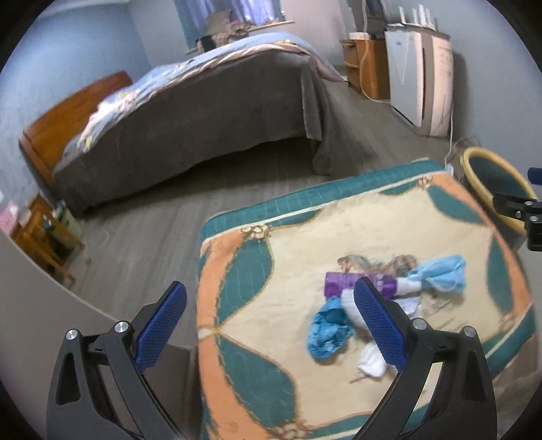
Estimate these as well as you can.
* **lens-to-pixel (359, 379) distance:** 165 mm
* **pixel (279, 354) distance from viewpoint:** 208 mm
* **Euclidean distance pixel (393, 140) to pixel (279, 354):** 1011 mm
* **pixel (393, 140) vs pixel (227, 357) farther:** pixel (393, 140)
